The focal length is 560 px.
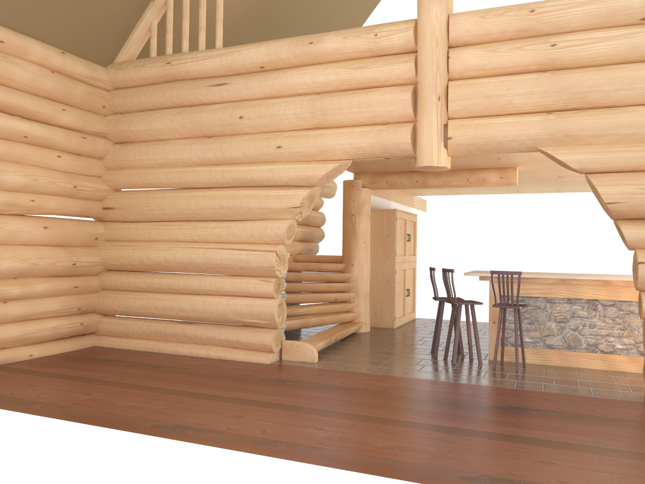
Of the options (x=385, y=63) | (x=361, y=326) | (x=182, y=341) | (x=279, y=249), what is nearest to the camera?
(x=385, y=63)

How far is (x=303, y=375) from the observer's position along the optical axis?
273 inches

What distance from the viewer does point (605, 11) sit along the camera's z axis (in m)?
6.16

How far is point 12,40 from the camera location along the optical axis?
7.25 meters

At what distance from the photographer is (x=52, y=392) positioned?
593 cm

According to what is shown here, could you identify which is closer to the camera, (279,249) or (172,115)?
(279,249)

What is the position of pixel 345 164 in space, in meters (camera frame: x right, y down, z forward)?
(0.30, -1.02, 7.40)

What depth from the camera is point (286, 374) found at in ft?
22.9

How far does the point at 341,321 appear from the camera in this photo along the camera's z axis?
10.0 m

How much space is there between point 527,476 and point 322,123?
5.01 meters

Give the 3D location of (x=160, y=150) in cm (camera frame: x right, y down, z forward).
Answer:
(-244, -138, 840)

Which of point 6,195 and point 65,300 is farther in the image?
point 65,300

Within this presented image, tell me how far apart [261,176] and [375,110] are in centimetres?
182

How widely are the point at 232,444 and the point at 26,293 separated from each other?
4631mm

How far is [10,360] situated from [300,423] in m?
4.56

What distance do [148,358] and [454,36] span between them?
5.87 m

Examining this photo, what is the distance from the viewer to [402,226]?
11851 millimetres

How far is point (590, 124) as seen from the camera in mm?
6139

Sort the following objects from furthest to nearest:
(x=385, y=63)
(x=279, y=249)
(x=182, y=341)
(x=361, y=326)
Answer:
1. (x=361, y=326)
2. (x=182, y=341)
3. (x=279, y=249)
4. (x=385, y=63)

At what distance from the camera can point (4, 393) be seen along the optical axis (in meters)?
5.87

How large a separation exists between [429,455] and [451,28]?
16.3 feet

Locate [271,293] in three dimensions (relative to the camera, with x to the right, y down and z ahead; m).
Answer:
(-0.70, 0.71, 7.62)

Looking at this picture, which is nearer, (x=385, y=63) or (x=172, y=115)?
(x=385, y=63)
